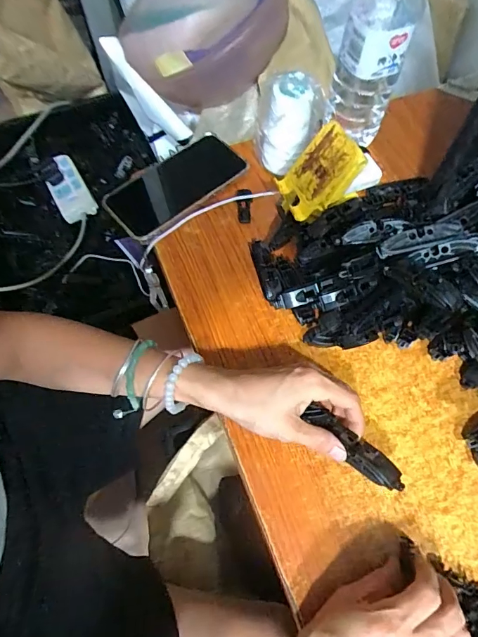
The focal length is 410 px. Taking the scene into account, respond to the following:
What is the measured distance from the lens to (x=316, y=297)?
0.387m

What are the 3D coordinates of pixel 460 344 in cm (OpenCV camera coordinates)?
(20.2, 2.4, 37.2)

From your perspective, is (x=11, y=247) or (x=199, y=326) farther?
(x=11, y=247)

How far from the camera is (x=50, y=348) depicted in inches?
13.94

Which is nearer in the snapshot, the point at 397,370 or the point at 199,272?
the point at 397,370

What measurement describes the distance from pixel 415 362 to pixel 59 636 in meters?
0.441

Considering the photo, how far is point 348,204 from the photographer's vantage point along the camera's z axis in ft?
1.465

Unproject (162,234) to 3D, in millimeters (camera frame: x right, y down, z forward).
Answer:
(-86, -94, 458)

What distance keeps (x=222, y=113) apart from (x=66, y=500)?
0.685m

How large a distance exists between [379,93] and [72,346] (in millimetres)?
424

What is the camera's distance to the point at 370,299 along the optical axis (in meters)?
0.389

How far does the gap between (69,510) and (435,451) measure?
1.304 ft

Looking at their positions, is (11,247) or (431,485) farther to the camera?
(11,247)

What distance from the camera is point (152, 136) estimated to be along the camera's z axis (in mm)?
821

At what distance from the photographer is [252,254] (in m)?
0.451

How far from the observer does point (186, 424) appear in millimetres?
656

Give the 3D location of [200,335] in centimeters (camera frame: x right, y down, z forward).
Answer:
(-3.9, 1.7, 41.6)

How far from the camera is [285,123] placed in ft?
1.441

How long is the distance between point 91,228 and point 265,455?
69.6 cm

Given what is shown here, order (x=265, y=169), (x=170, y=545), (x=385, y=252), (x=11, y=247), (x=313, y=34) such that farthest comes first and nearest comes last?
(x=11, y=247) > (x=313, y=34) > (x=170, y=545) > (x=265, y=169) > (x=385, y=252)

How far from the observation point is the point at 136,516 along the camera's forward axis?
87.6 centimetres

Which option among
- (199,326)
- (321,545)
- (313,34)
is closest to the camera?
(321,545)

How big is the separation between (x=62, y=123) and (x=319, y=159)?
0.871 metres
